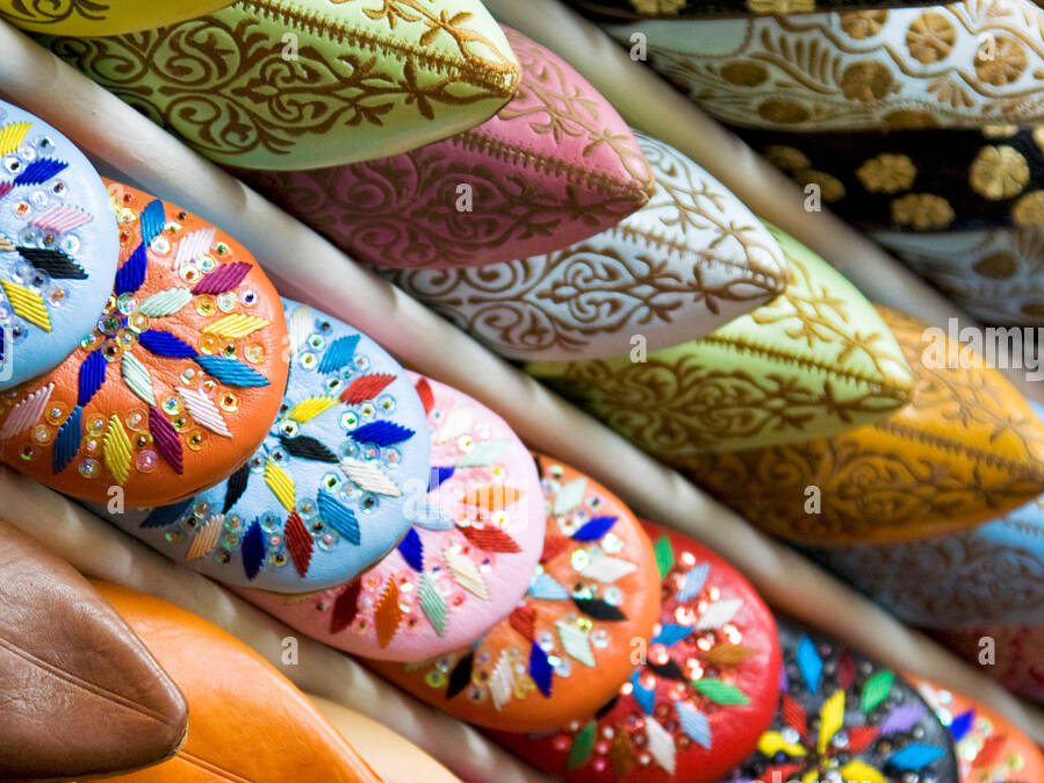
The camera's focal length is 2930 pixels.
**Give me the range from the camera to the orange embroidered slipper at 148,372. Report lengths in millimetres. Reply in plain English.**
The orange embroidered slipper at 148,372 is at a depth of 854 mm.

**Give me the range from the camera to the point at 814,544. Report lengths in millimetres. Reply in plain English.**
The point at 814,544 is at a depth of 1111 mm.

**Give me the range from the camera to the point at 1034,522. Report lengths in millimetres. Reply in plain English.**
The point at 1034,522 is at a depth of 1115 mm.

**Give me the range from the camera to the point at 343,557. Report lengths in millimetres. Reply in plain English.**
The point at 343,557 is at a depth of 896 mm.

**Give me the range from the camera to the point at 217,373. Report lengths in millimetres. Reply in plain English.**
The point at 217,373 is at a depth of 859 mm.

